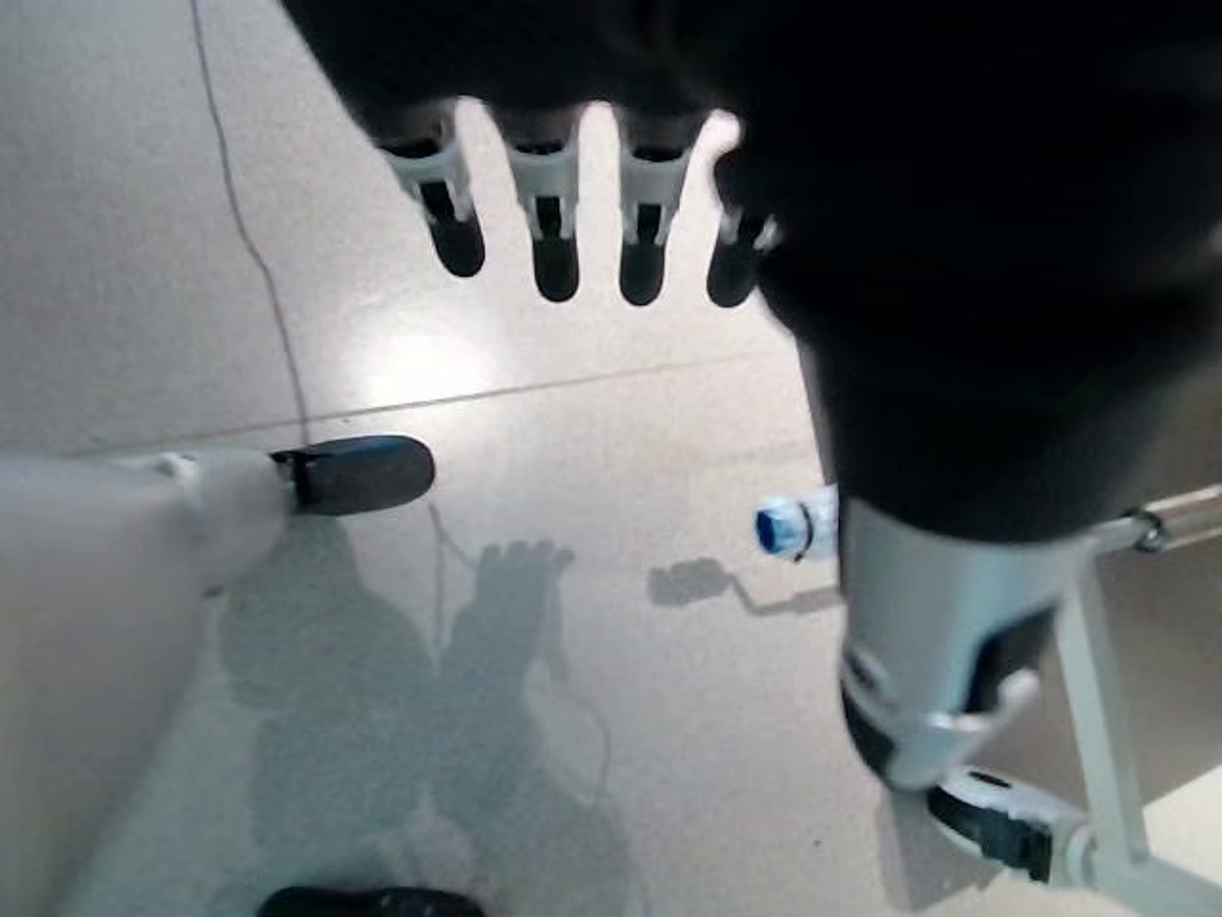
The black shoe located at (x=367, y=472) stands 3 cm high.
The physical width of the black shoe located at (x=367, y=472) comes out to 7 cm.
